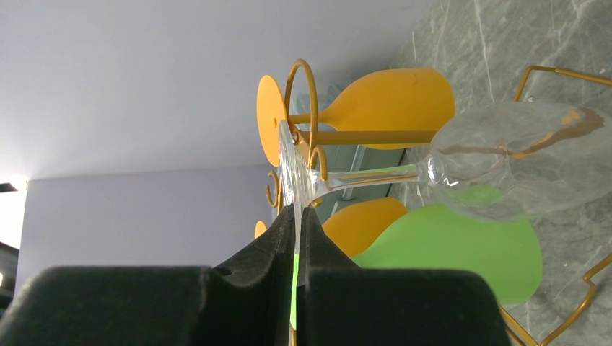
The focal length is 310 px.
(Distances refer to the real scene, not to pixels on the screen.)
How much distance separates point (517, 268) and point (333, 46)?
521mm

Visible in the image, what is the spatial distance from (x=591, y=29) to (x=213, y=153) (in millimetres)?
886

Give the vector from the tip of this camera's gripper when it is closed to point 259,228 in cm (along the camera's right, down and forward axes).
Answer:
(-5.1, 4.3, 19.0)

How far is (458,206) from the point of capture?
0.564ft

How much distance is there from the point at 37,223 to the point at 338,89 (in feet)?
2.98

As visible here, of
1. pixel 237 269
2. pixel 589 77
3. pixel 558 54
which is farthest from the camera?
pixel 558 54

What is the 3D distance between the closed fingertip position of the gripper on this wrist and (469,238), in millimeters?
141

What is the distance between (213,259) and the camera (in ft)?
3.14

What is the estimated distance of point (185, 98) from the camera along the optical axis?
0.69m

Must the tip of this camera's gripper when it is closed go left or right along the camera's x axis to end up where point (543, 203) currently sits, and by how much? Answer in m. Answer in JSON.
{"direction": "right", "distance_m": 0.131}

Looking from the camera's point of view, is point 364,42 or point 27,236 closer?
point 364,42

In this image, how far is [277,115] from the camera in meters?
0.26

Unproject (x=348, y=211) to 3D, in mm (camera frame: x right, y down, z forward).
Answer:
(43, 47, 370)

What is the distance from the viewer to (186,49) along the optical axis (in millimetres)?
563

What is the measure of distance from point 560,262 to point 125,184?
1066 mm

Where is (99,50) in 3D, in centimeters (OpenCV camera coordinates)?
(-36.1, -20.6, 52.9)

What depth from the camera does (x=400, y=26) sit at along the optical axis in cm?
59.1

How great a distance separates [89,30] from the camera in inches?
19.20

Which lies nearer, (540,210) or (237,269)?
(237,269)

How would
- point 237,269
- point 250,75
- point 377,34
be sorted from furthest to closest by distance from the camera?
point 250,75
point 377,34
point 237,269

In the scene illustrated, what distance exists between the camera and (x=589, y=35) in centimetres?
33.3

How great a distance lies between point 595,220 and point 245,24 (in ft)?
1.83

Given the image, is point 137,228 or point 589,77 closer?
point 589,77

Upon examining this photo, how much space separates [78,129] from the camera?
0.72 meters

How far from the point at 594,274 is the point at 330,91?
51.7cm

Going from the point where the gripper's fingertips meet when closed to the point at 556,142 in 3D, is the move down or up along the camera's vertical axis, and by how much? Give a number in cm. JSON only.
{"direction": "up", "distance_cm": 3.4}

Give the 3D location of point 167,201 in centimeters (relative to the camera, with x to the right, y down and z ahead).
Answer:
(-45.5, 9.5, 98.6)
